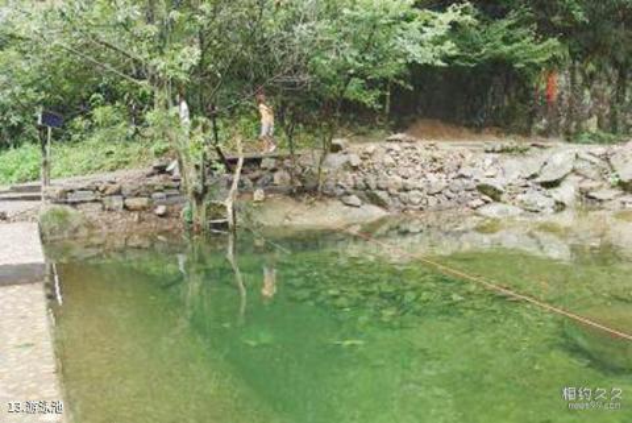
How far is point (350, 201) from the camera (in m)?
11.910
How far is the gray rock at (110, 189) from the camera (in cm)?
1105.5
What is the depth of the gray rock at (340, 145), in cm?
1276.6
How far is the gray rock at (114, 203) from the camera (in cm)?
1100.8
